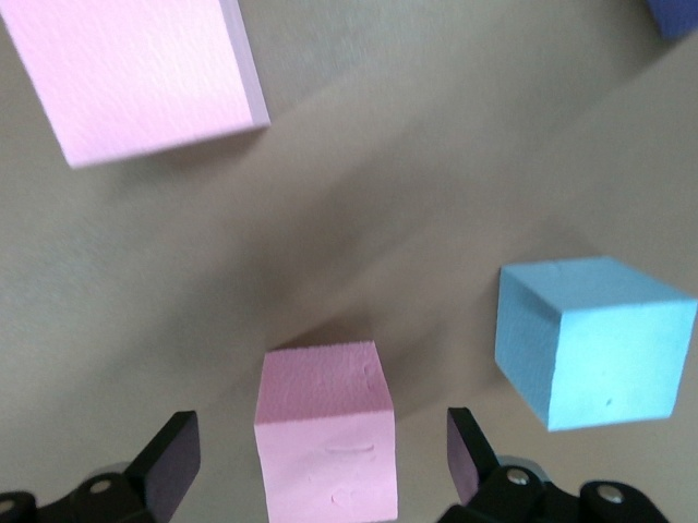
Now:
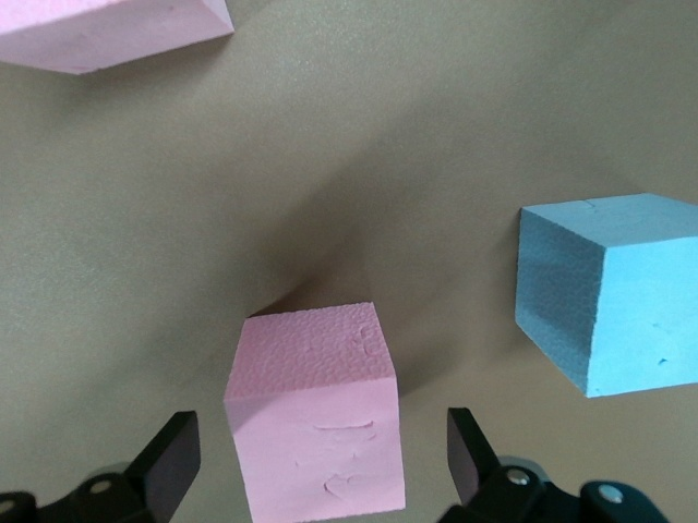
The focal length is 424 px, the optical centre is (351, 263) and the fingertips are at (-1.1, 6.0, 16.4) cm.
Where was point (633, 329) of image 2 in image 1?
[585, 377]
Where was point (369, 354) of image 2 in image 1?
[371, 389]
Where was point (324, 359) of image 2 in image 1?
[334, 392]
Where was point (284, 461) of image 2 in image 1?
[299, 476]
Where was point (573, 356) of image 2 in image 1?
[538, 396]
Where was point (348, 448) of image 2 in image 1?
[352, 467]
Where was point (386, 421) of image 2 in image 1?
[384, 445]
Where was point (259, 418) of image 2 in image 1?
[281, 441]
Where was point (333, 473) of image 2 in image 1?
[339, 487]
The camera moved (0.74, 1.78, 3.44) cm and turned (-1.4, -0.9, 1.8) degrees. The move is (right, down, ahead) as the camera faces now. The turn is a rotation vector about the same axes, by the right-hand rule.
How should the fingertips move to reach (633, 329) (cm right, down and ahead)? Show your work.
Match in image 1: (585, 377)
Lens distortion: small
Corrected for the turn = (585, 377) rotated by (1.4, 0.9, -1.8) degrees = (596, 359)
Parallax in x = 596 − 633 = -37 px
Pixels from centre = 596 − 351 = 245 px
Depth = (focal length × move right − pixels from centre × move ahead) ÷ parallax = (424 × 0.74 − 245 × 3.44) ÷ (-37) = (313.76 − 842.8) ÷ (-37) = -529.04 ÷ (-37) = 14.3 cm
Right of the camera = (x − centre x) × depth ÷ focal length = (633 − 351) × 14.3 ÷ 424 = 9.5 cm
Down from the camera = (y − centre y) × depth ÷ focal length = (329 − 263) × 14.3 ÷ 424 = 2.2 cm
Offset = (right, down, depth) − fingertips = (9.5, 2.2, 14.3) − (-1.1, 6.0, 16.4) = (10.6, -3.8, -2.1) cm
Between the fingers? no
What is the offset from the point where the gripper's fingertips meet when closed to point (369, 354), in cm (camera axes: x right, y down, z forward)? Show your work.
Match in image 1: (371, 389)
Lens distortion: small
Corrected for the turn = (371, 389) rotated by (1.4, 0.9, -1.8) degrees = (381, 377)
Parallax in y = 377 − 354 = 23 px
Pixels from centre = 377 − 263 = 114 px
Depth = (focal length × move down − pixels from centre × move ahead) ÷ parallax = (424 × 1.78 − 114 × 3.44) ÷ 23 = (754.72 − 392.16) ÷ 23 = 362.56 ÷ 23 = 15.8 cm
Right of the camera = (x − centre x) × depth ÷ focal length = (369 − 351) × 15.8 ÷ 424 = 0.7 cm
Down from the camera = (y − centre y) × depth ÷ focal length = (354 − 263) × 15.8 ÷ 424 = 3.4 cm
Offset = (right, down, depth) − fingertips = (0.7, 3.4, 15.8) − (-1.1, 6.0, 16.4) = (1.8, -2.6, -0.6) cm
Between the fingers? no
